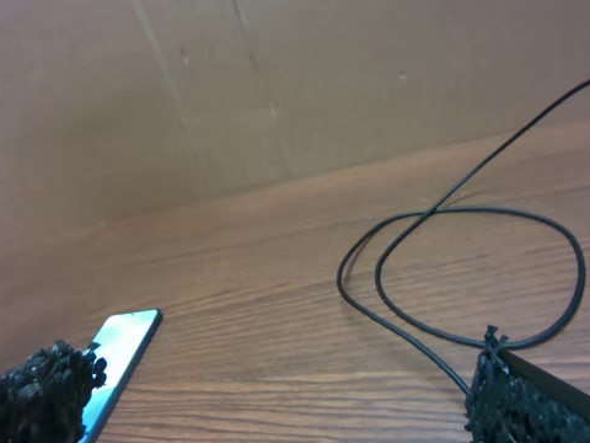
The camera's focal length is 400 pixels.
| depth to the spot at (121, 33) | 579 mm |
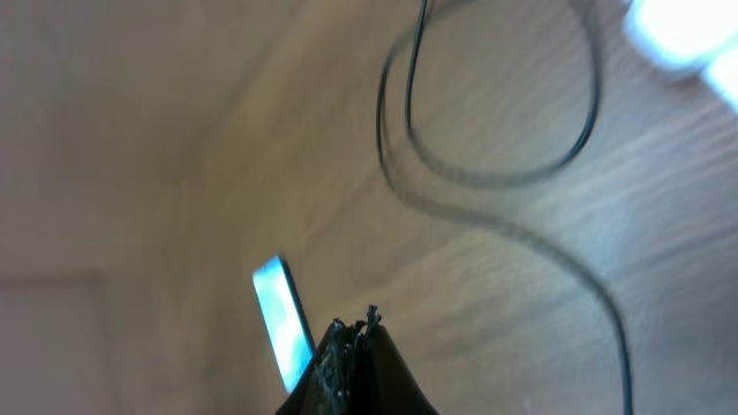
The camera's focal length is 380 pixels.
| depth to the spot at (557, 347) | 288 mm |
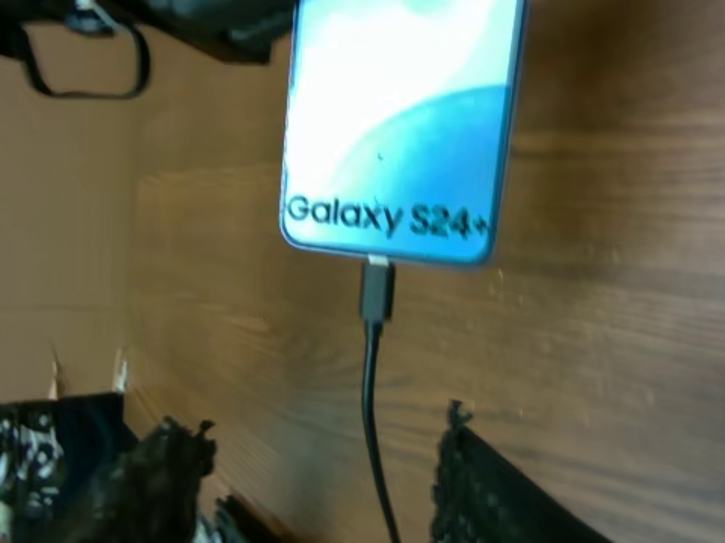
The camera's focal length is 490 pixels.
| depth to the spot at (372, 512) | 376 mm |
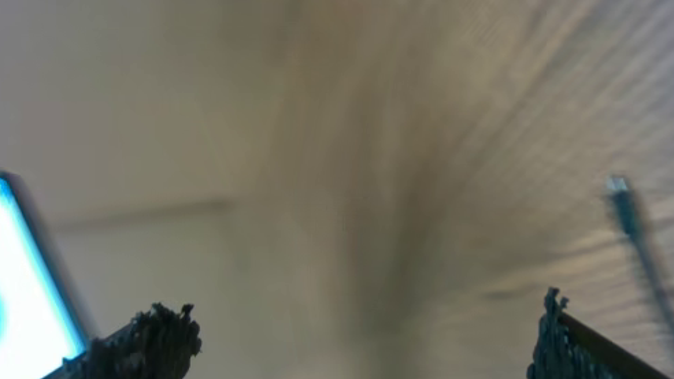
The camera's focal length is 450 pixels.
| depth to the spot at (184, 268) | 954 mm |
